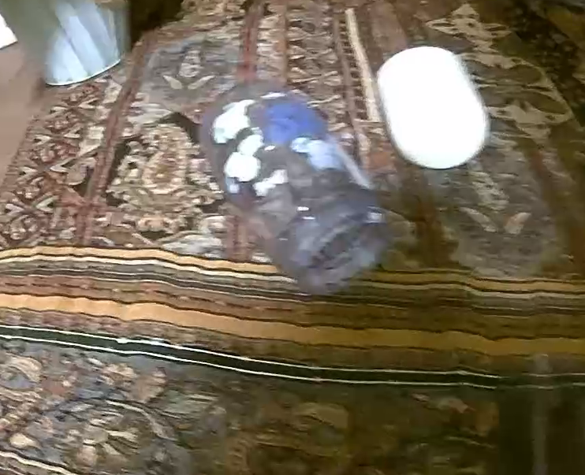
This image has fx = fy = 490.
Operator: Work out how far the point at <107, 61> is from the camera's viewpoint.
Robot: That's 42.5 centimetres.
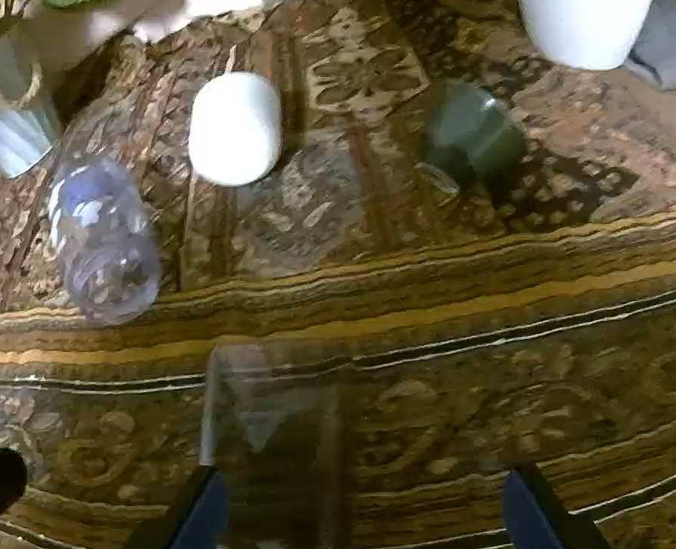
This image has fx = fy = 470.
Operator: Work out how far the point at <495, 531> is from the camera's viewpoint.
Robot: That's 17.6 centimetres.
